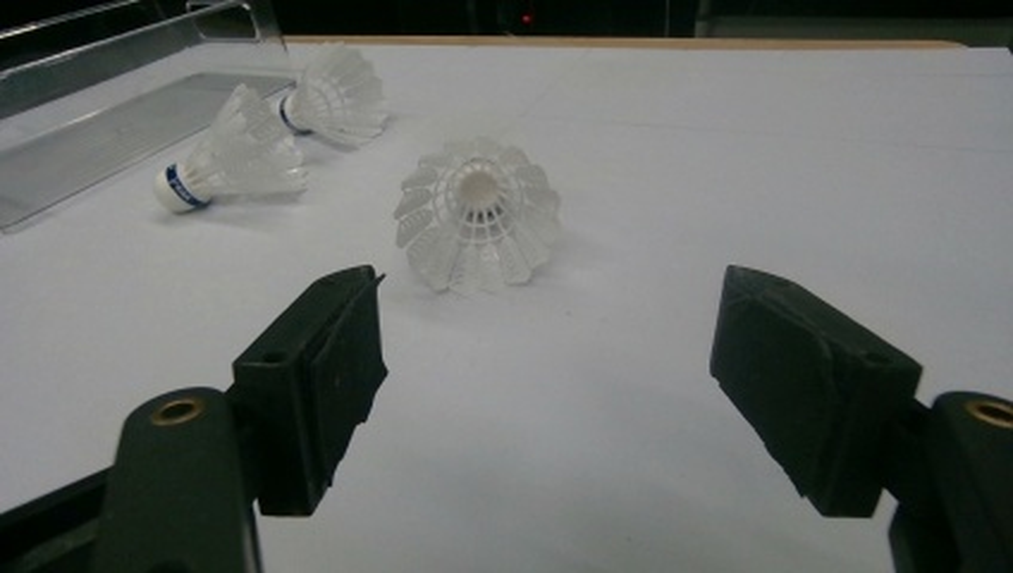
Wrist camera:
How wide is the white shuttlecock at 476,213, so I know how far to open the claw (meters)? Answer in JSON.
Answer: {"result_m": 0.062}
